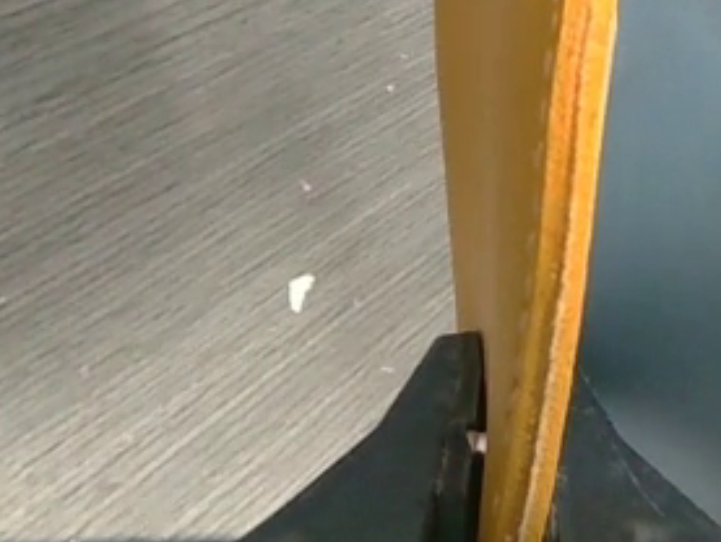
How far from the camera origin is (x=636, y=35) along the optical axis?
0.390 ft

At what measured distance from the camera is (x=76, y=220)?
0.251 m

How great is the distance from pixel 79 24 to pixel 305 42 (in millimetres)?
66

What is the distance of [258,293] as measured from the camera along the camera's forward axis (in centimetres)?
28.4

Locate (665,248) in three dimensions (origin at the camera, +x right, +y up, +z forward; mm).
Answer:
(35, 3, 125)

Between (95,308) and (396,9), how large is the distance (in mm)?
130

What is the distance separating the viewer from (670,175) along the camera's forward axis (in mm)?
121

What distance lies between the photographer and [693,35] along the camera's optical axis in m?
0.115

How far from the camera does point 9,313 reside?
23.9 cm

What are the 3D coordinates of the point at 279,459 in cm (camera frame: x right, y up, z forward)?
(-1.9, -4.6, 28.6)

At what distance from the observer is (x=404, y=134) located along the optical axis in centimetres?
32.5

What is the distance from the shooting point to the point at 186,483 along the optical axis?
267 millimetres

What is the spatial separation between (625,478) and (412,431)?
0.074ft

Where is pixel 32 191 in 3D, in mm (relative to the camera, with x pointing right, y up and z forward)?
(-67, 17, 244)

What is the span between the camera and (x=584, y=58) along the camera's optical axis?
78mm
